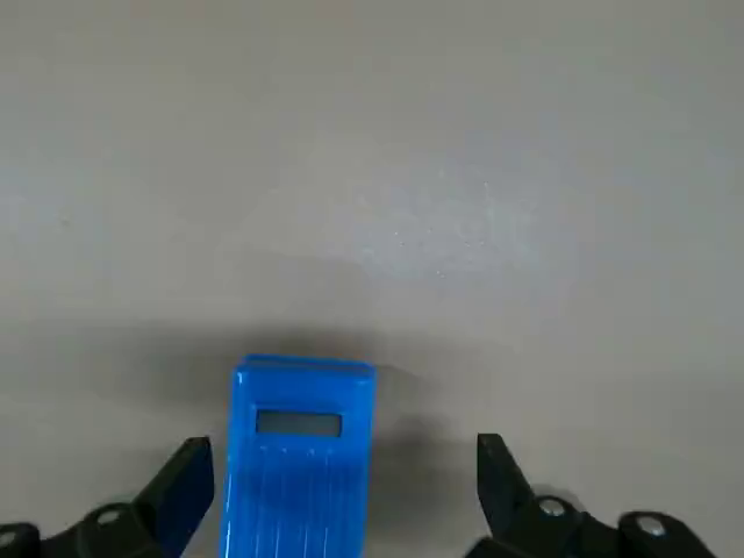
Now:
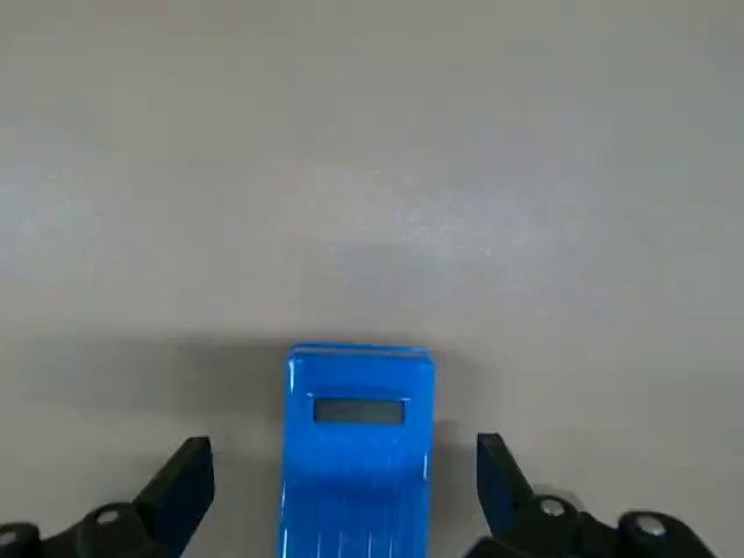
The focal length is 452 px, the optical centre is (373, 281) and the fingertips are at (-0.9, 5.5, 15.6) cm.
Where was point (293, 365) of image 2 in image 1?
[240, 376]
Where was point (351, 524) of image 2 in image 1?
[290, 526]
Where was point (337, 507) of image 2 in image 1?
[277, 510]
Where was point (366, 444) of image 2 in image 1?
[304, 454]
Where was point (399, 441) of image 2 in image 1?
[336, 451]
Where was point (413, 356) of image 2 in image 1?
[353, 371]
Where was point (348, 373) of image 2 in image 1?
[290, 387]
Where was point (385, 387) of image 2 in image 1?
[324, 401]
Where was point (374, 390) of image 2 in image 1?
[314, 403]
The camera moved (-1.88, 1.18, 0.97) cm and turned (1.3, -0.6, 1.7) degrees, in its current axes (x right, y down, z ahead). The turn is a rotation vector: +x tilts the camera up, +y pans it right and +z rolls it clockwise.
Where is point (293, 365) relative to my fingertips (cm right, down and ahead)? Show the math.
In image 1: (240, 376)
Lens distortion: small
Without the rotation = (240, 376) rotated by (-1.3, 0.6, -1.7) degrees = (247, 390)
Disparity in x = 247 − 293 = -46 px
Pixels from centre = 247 − 373 = -126 px
Depth = (focal length × move right − pixels from centre × move ahead) ÷ disparity = (452 × (-1.88) − (-126) × 0.97) ÷ (-46) = (-849.76 − (-122.22)) ÷ (-46) = -727.54 ÷ (-46) = 15.8 cm
Right of the camera = (x − centre x) × depth ÷ focal length = (293 − 373) × 15.8 ÷ 452 = -2.8 cm
Down from the camera = (y − centre y) × depth ÷ focal length = (365 − 281) × 15.8 ÷ 452 = 2.9 cm
Offset = (right, down, depth) − fingertips = (-2.8, 2.9, 15.8) − (-0.9, 5.5, 15.6) = (-1.9, -2.6, 0.2) cm
Between the fingers? no
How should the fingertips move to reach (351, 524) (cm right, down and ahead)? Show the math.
In image 1: (290, 526)
Lens distortion: small
Without the rotation = (290, 526) rotated by (-1.3, 0.6, -1.7) degrees = (301, 541)
Disparity in x = 301 − 351 = -50 px
Pixels from centre = 301 − 373 = -72 px
Depth = (focal length × move right − pixels from centre × move ahead) ÷ disparity = (452 × (-1.88) − (-72) × 0.97) ÷ (-50) = (-849.76 − (-69.84)) ÷ (-50) = -779.92 ÷ (-50) = 15.6 cm
Right of the camera = (x − centre x) × depth ÷ focal length = (351 − 373) × 15.6 ÷ 452 = -0.8 cm
Down from the camera = (y − centre y) × depth ÷ focal length = (524 − 281) × 15.6 ÷ 452 = 8.4 cm
Offset = (right, down, depth) − fingertips = (-0.8, 8.4, 15.6) − (-0.9, 5.5, 15.6) = (0.1, 2.9, 0.0) cm
Between the fingers? no
